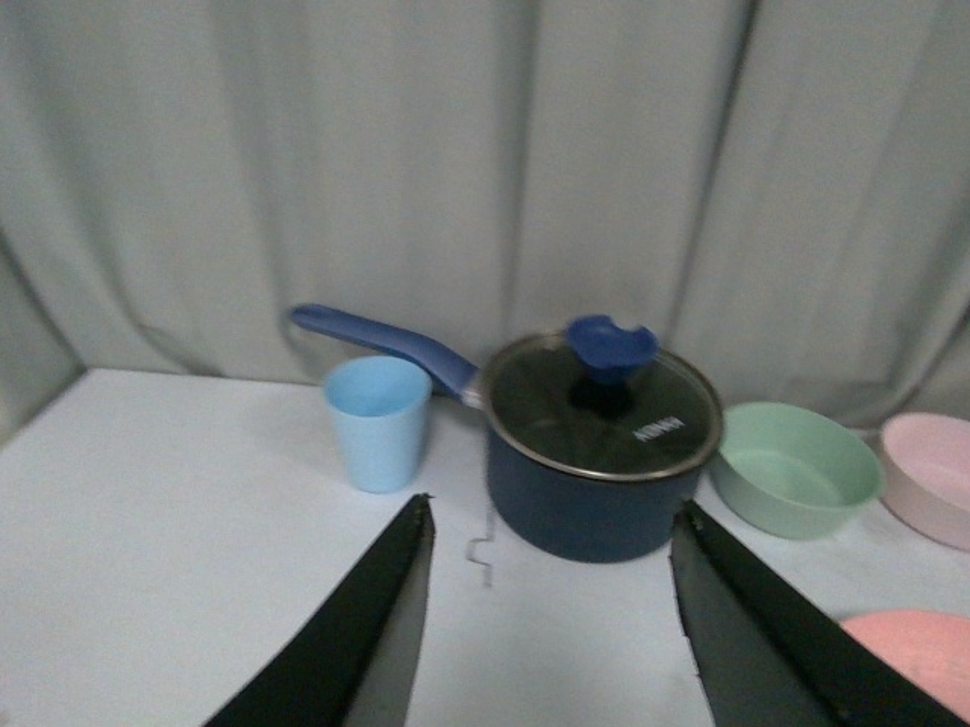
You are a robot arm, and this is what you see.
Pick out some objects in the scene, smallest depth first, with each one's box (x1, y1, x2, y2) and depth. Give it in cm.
1. salmon pink plate: [841, 610, 970, 721], 34.8 cm
2. gray curtain: [0, 0, 970, 436], 40.2 cm
3. dark blue cooking pot: [291, 304, 723, 562], 40.7 cm
4. light blue cup: [323, 356, 432, 494], 48.5 cm
5. green bowl: [711, 401, 885, 539], 50.0 cm
6. pink bowl: [881, 413, 970, 551], 51.0 cm

